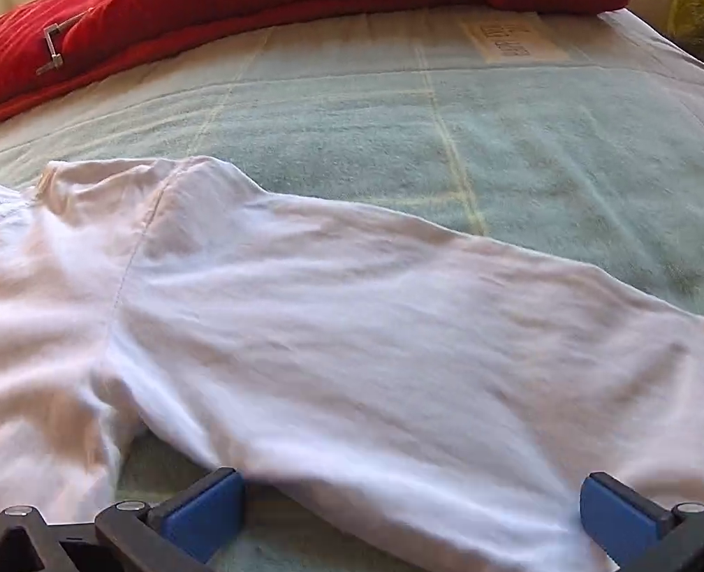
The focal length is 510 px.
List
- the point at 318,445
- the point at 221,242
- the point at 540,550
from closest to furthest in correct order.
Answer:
the point at 540,550, the point at 318,445, the point at 221,242

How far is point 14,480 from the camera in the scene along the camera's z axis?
0.459 ft

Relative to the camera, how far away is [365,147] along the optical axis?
0.957ft

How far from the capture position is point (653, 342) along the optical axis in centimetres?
16.5

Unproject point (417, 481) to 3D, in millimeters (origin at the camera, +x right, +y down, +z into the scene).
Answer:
(18, 54, 136)

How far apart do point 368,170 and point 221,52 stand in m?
0.33

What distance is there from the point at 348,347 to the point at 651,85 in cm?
35.1

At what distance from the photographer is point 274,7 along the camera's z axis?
55.0 centimetres

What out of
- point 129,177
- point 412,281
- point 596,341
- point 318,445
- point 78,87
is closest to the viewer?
point 318,445

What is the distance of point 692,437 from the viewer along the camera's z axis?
0.14 m

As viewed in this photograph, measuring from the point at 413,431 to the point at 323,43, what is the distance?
0.42 metres

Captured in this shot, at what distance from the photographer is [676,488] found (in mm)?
123

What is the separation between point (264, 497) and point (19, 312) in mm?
160

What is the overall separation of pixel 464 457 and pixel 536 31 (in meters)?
0.47

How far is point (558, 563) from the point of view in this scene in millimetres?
112

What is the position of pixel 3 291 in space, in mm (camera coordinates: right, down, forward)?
(-185, -4, 231)

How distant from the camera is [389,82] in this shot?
367mm

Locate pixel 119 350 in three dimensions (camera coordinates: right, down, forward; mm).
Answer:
(-84, 21, 174)

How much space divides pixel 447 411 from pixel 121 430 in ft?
0.34

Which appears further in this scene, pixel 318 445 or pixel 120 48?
pixel 120 48

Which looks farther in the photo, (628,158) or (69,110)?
(69,110)

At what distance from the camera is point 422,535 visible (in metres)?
0.12

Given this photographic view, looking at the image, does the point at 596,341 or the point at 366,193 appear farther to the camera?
the point at 366,193
